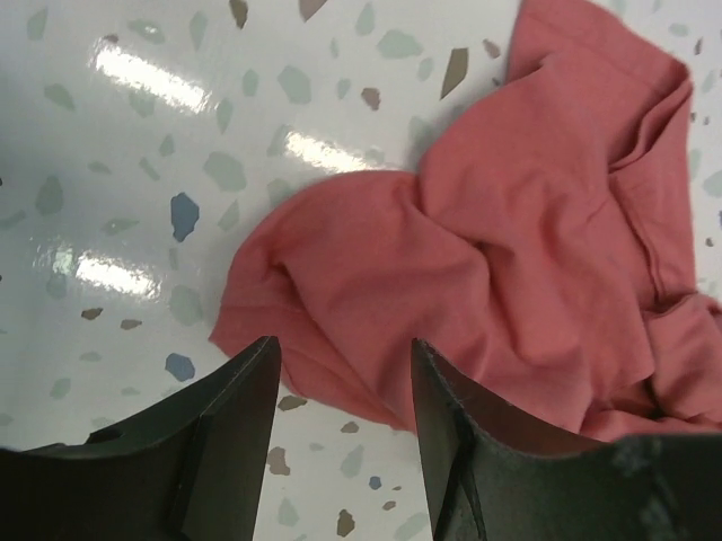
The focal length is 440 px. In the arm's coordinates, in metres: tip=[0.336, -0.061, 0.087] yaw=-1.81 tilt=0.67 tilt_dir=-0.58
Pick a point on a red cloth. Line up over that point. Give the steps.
Red cloth: pixel (354, 281)
Where the gripper would land: (316, 301)
Offset right in the image ≈ 0.018 m
Offset up in the image ≈ 0.009 m
Image right, in the arm's axes = (cos(yaw), sin(yaw)) = (cos(-1.81), sin(-1.81)) = (-0.237, -0.972)
Image up, in the arm's axes = (-sin(yaw), cos(yaw)) = (0.972, -0.237)
Move = offset right × image right + offset up × image up = 0.018 × (-0.237, -0.972) + 0.009 × (0.972, -0.237) = (0.004, -0.020) m
New position = tip + move = (0.336, -0.061) + (0.004, -0.020) = (0.340, -0.081) m
Length of the move = √(0.004² + (-0.020)²) = 0.02040 m
Already lined up (within 0.02 m)? 0.02040 ≥ 0.02, so no
